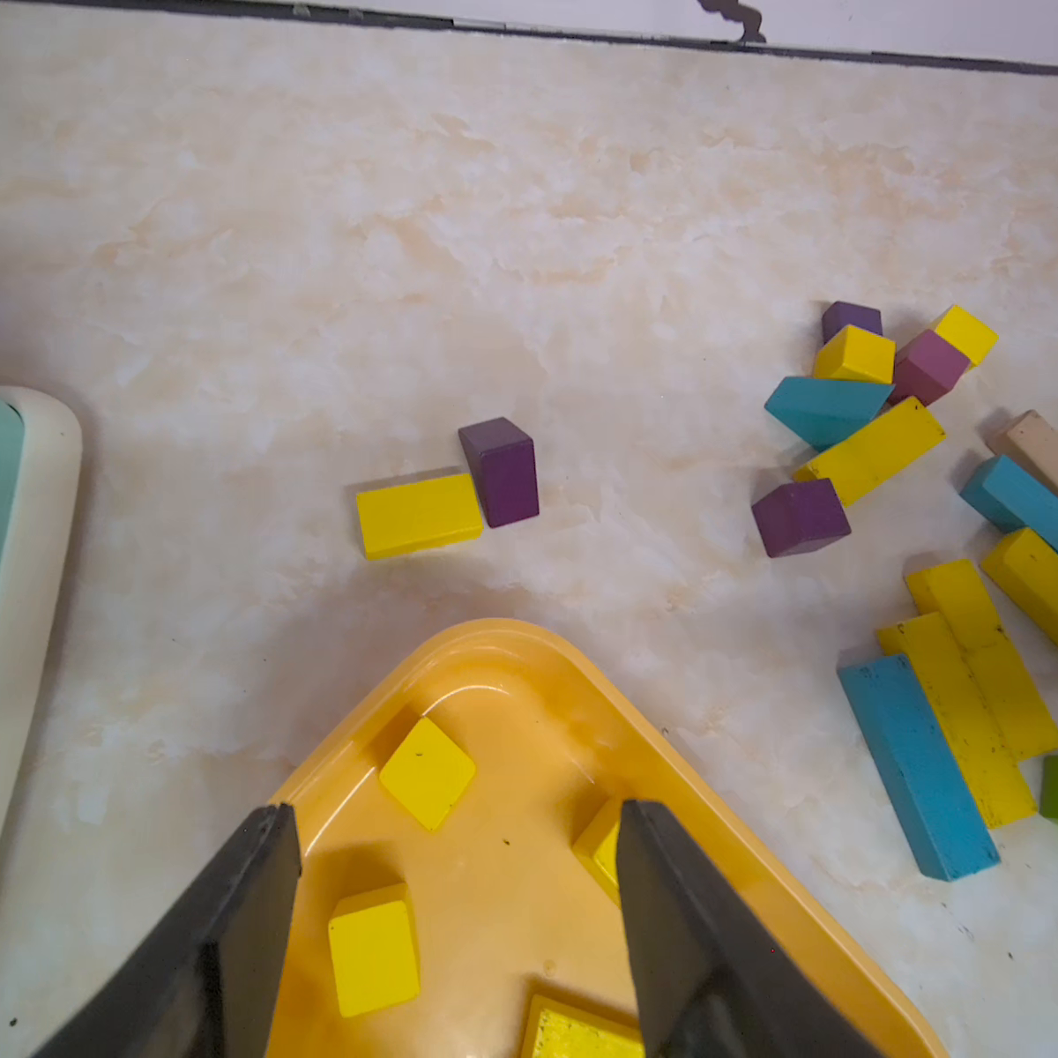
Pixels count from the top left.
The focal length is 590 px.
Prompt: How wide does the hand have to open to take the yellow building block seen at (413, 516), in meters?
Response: around 0.032 m

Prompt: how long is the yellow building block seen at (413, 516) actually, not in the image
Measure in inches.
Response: around 2.4 in

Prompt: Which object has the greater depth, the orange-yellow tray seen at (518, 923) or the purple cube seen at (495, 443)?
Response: the purple cube

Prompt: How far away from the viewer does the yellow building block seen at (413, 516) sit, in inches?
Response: around 11.6 in

